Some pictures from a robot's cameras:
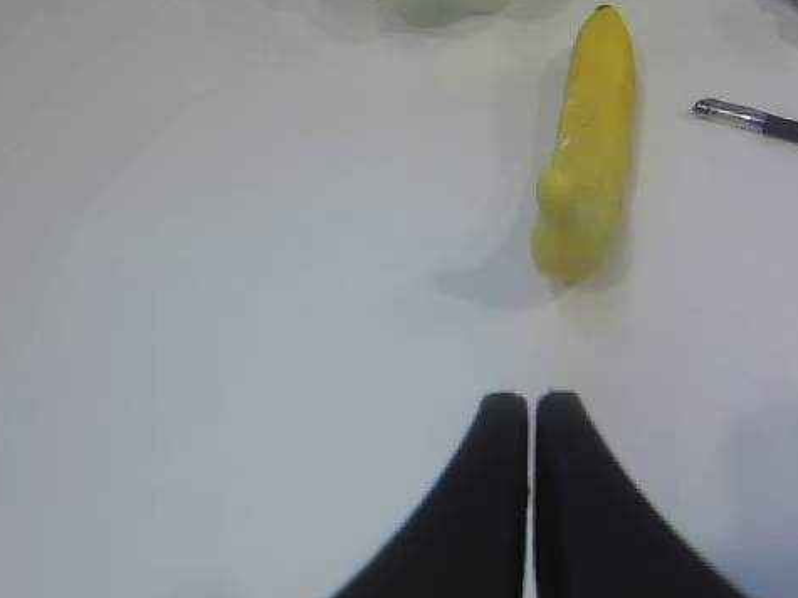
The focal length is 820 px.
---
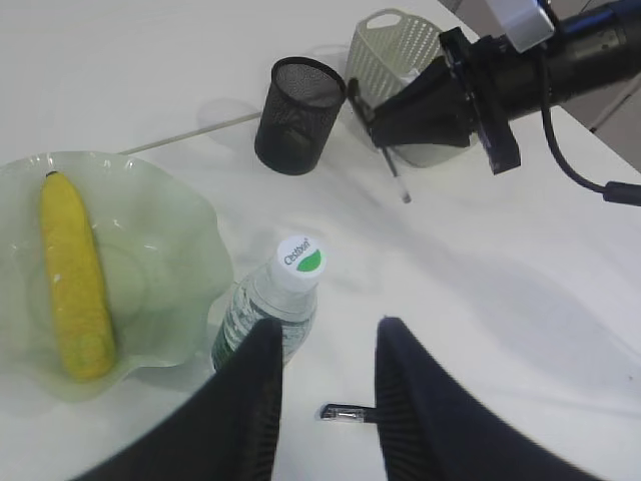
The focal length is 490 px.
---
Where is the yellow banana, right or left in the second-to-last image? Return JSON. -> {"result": "right"}
